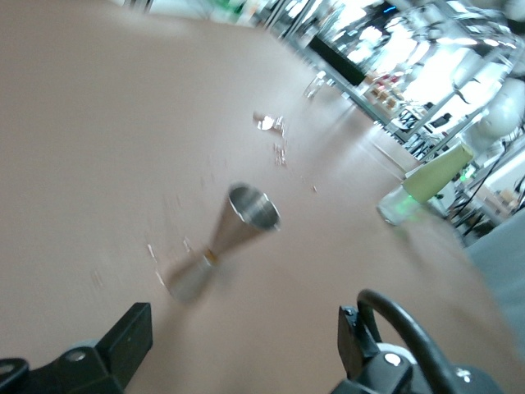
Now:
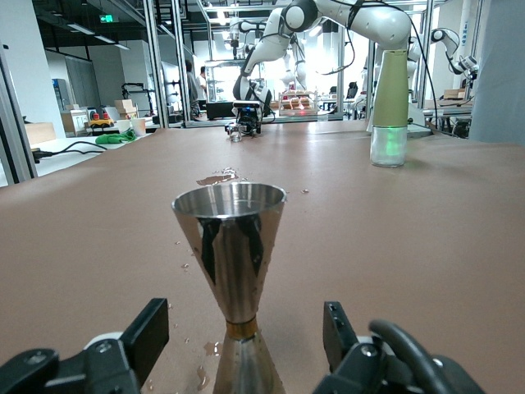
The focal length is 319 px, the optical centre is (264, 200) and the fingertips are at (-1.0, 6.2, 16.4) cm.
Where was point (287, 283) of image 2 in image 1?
[255, 247]
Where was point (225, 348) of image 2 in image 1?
[198, 256]
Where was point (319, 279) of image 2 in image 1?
[270, 259]
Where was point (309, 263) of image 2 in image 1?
[274, 245]
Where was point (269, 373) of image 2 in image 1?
[206, 283]
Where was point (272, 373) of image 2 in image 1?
[208, 284]
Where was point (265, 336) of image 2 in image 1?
[220, 266]
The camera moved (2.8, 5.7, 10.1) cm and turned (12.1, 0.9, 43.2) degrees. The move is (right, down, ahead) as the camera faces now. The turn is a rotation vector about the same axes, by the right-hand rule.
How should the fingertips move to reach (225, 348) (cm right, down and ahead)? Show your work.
In image 1: (198, 256)
Lens distortion: small
Without the rotation = (198, 256) rotated by (-12.1, -0.9, -43.2) degrees = (274, 358)
Shift in x = 274 - 225 = 49 px
Pixels from centre = 274 - 264 = 10 px
Depth = (focal length · move right - pixels from centre · move ahead) / shift = (319 · 2.8 - 10 · 10.1) / 49 = (893.2 - 101) / 49 = 792.2 / 49 = 16.2 cm
Right of the camera = (x - centre x) · depth / focal length = (225 - 264) · 16.2 / 319 = -2.0 cm
Down from the camera = (y - centre y) · depth / focal length = (348 - 200) · 16.2 / 319 = 7.5 cm
Offset = (right, down, depth) - fingertips = (-2.0, 7.5, 16.2) - (-1.0, 6.2, 16.4) = (-1.0, 1.3, -0.2) cm
Would the fingertips close on that exact spot? maybe
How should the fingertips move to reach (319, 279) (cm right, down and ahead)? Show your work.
In image 1: (270, 259)
Lens distortion: small
Without the rotation = (270, 259) rotated by (-12.1, -0.9, -43.2) degrees = (332, 306)
Shift in y = 306 - 279 = 27 px
Pixels from centre = 306 - 200 = 106 px
Depth = (focal length · move down - pixels from centre · move ahead) / shift = (319 · 5.7 - 106 · 10.1) / 27 = (1818.3 - 1070.6) / 27 = 747.7 / 27 = 27.7 cm
Right of the camera = (x - centre x) · depth / focal length = (319 - 264) · 27.7 / 319 = 4.8 cm
Down from the camera = (y - centre y) · depth / focal length = (279 - 200) · 27.7 / 319 = 6.9 cm
Offset = (right, down, depth) - fingertips = (4.8, 6.9, 27.7) - (-1.0, 6.2, 16.4) = (5.8, 0.7, 11.3) cm
Would the fingertips close on that exact spot? no
